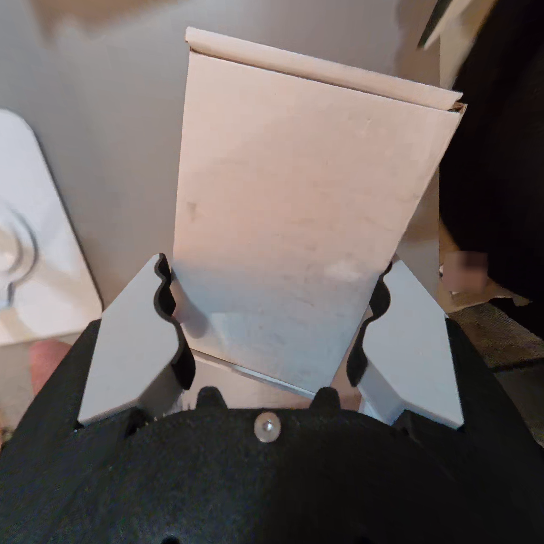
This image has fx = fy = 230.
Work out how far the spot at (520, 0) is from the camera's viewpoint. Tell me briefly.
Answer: Maybe 232 millimeters.
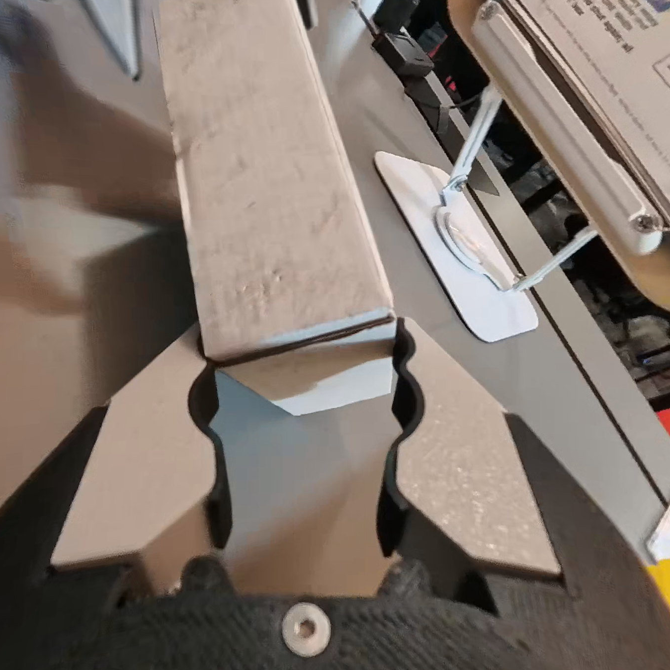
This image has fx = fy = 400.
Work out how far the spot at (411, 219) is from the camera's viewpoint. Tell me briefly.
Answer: Maybe 398 millimeters.
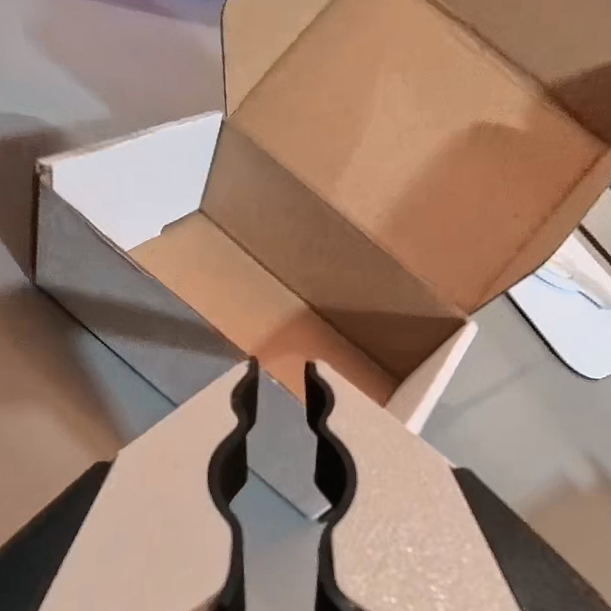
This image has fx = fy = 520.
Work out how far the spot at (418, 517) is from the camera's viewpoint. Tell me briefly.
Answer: Maybe 78 millimeters.
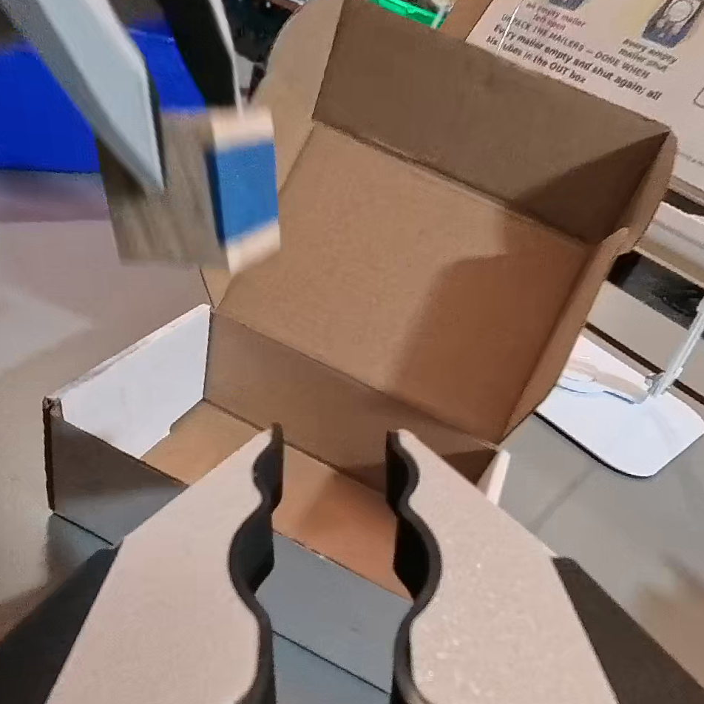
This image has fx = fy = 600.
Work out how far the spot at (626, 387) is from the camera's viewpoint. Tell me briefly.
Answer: Maybe 482 millimeters.
